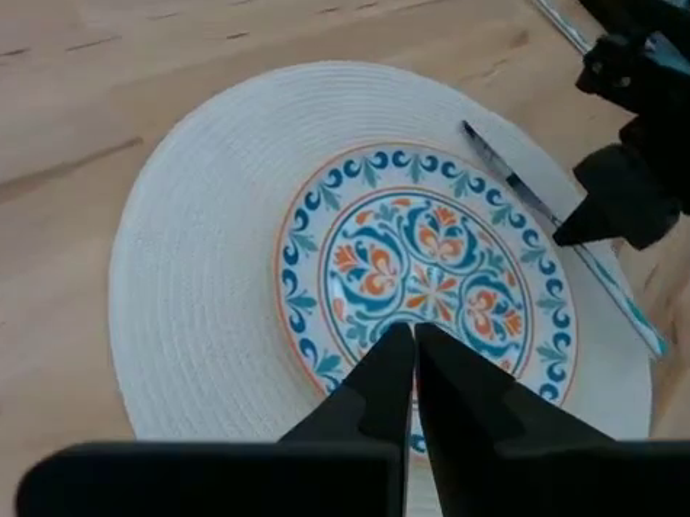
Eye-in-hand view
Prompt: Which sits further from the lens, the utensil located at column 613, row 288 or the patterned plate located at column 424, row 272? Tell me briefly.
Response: That's the utensil.

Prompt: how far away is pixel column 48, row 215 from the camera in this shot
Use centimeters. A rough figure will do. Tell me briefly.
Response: I'd estimate 24 cm.

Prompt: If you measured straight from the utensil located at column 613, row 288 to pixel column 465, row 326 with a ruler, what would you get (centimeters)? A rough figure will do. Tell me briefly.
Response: Approximately 15 cm.

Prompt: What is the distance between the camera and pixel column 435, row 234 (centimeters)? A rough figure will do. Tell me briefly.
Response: Somewhere near 32 cm.

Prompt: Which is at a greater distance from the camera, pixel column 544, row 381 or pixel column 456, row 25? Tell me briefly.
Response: That's pixel column 456, row 25.

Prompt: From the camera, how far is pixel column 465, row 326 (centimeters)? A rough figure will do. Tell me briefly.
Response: Estimated at 29 cm.

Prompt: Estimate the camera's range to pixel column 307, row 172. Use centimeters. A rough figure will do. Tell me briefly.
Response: 31 cm.

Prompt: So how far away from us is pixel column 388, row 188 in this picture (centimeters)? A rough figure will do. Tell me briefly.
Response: About 32 cm.

